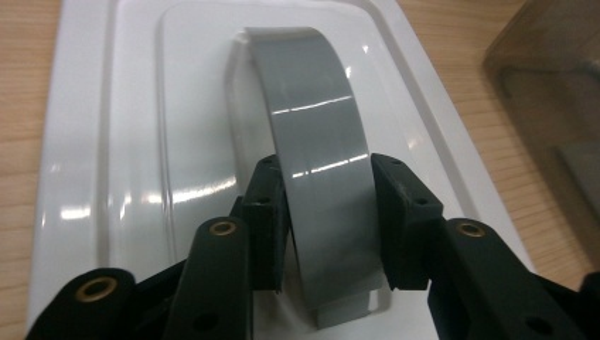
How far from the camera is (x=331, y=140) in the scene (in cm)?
8.2

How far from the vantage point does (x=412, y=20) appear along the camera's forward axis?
0.198 metres

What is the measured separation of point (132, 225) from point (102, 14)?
103 millimetres

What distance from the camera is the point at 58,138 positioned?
11.2 cm

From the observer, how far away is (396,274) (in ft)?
0.255

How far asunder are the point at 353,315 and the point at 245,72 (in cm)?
10.8

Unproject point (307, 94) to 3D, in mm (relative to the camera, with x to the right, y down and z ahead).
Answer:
(2, -21, 85)

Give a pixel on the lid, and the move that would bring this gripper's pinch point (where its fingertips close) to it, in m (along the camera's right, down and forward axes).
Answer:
(128, 142), offset (-0.076, -0.018, 0.005)

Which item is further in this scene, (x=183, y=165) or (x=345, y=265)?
(x=183, y=165)

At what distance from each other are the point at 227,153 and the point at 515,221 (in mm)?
139

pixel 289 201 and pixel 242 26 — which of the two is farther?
pixel 242 26

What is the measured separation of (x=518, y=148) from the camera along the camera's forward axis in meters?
0.170

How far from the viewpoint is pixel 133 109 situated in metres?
0.124

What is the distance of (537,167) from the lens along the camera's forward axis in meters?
0.167

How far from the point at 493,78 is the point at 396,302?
159 millimetres

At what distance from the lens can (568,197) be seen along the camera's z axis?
6.41 inches

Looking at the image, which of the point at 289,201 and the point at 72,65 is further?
the point at 72,65

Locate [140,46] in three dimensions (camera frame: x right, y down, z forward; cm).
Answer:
(-7.2, -5.6, 13.9)

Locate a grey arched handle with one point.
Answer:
(312, 128)
